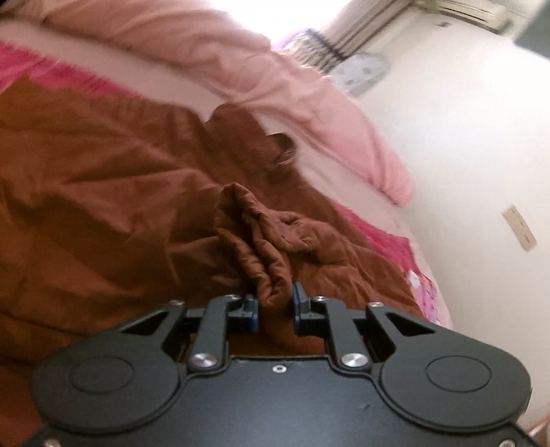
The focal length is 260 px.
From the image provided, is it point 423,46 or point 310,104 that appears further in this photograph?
point 423,46

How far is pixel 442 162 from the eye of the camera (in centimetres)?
137.7

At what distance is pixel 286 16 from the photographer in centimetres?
201.7

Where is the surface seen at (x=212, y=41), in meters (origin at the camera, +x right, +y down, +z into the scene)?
(-0.153, -0.397, 0.445)

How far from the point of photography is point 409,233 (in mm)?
864

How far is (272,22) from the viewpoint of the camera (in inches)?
80.76

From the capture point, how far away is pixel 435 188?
1.378 m

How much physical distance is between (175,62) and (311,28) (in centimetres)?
205.6

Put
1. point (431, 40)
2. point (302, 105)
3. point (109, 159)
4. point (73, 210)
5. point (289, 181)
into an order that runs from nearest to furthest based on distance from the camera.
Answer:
point (73, 210)
point (109, 159)
point (289, 181)
point (302, 105)
point (431, 40)

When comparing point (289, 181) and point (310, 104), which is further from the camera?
point (310, 104)

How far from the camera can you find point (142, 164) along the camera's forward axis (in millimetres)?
188

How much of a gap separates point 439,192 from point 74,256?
1658mm

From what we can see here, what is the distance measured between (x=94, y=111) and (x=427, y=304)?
2.380ft

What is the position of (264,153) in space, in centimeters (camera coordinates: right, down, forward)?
(-2.2, -8.5, 30.9)

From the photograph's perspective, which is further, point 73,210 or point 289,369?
point 73,210

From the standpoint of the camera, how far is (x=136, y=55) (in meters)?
0.385

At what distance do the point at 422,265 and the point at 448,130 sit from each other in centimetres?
118.9

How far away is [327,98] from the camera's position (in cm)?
72.3

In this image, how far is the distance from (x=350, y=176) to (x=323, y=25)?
6.368 ft

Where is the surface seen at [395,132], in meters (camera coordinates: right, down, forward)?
(0.868, -0.683, 1.744)

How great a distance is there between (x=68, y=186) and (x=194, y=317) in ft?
0.446

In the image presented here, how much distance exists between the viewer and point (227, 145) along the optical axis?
28.9cm

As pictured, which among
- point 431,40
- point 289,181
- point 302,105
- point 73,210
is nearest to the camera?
point 73,210
